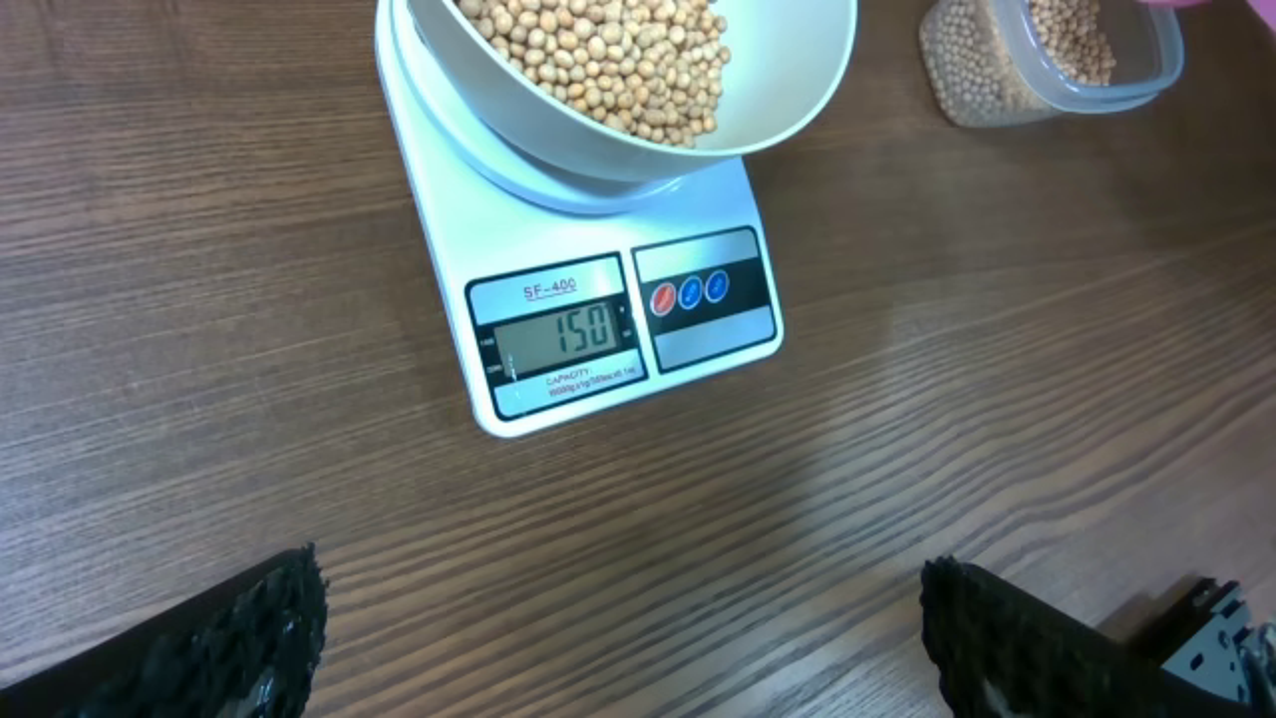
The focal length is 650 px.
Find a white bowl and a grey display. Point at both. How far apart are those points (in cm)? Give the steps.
White bowl: pixel (790, 36), depth ~ 25.8 cm
Grey display: pixel (569, 336), depth ~ 26.2 cm
Gap in the image plane ~ 14.9 cm
Depth gap = 26.2 - 25.8 = 0.4 cm
Straight-line distance = sqrt(gap in the image plane**2 + depth gap**2) = sqrt(14.9**2 + 0.4**2) = 14.9 cm
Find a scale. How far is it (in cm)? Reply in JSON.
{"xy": [609, 280], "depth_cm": 27.0}
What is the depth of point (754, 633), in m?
0.30
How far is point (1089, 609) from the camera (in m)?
0.40
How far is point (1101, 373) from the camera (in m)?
0.44
